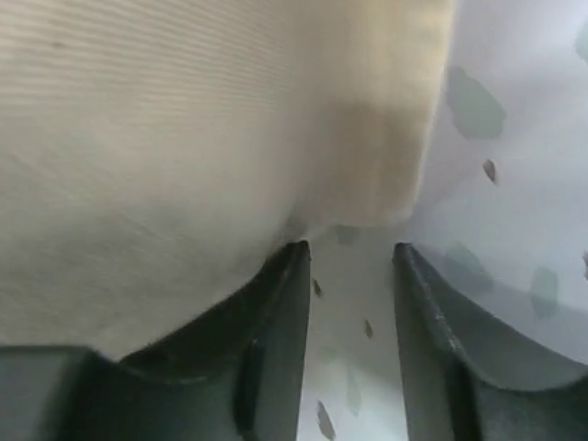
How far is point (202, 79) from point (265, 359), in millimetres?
63 millimetres
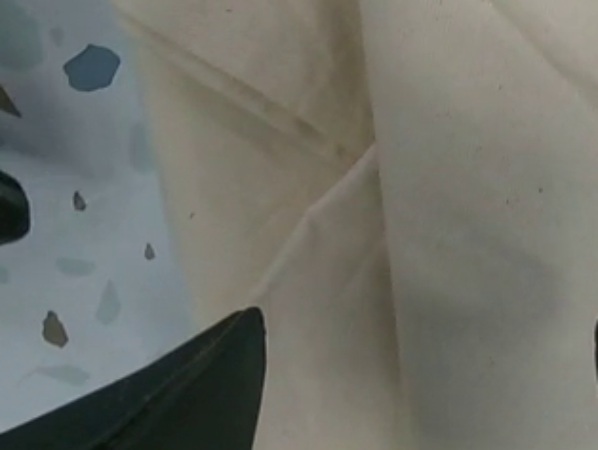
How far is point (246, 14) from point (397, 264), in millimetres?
62 millimetres
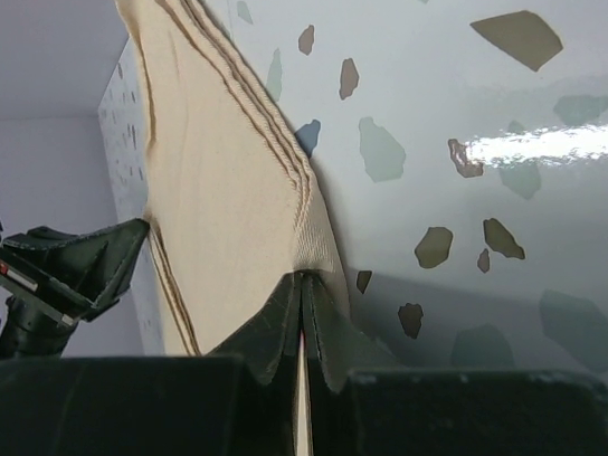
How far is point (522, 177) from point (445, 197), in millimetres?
19 millimetres
